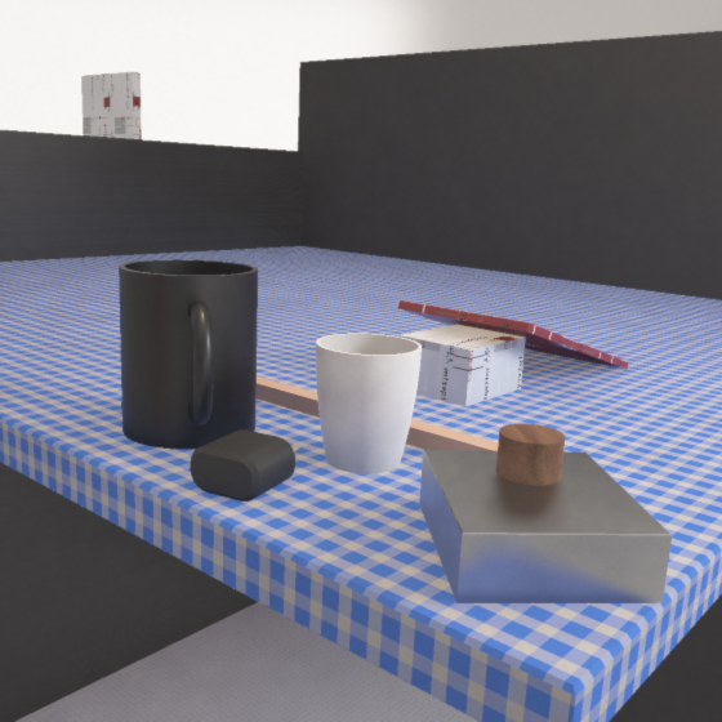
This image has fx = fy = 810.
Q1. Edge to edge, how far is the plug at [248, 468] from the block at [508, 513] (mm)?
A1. About 64 mm.

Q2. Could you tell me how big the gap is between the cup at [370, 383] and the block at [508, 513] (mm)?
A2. About 38 mm.

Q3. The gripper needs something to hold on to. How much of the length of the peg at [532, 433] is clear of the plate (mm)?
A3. About 18 mm.

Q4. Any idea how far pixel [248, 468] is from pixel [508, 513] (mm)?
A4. About 125 mm.

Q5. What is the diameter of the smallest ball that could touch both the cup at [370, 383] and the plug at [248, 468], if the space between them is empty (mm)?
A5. About 16 mm.

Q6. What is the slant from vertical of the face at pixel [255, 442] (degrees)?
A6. About 89°.

